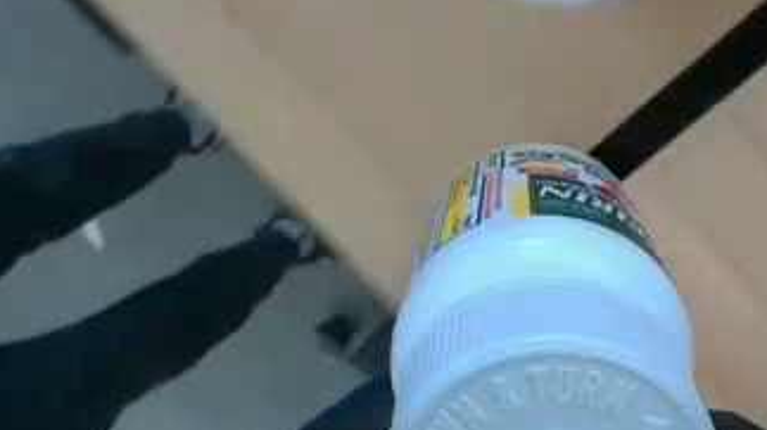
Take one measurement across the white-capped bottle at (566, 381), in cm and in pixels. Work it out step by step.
Real size ≈ 3.9 cm
Edge pixels: (392, 381), (694, 381)
Size in pixels = 694 - 392 = 302 px
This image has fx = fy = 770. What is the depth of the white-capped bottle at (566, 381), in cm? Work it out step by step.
Distance from the camera = focal length * real size / size in pixels = 770 * 3.9 / 302 = 9.9 cm
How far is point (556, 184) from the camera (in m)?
0.134
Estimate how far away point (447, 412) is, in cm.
9.3
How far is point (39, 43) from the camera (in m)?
1.319
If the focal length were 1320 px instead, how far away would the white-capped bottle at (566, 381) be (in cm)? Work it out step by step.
Distance from the camera = focal length * real size / size in pixels = 1320 * 3.9 / 302 = 17.0 cm
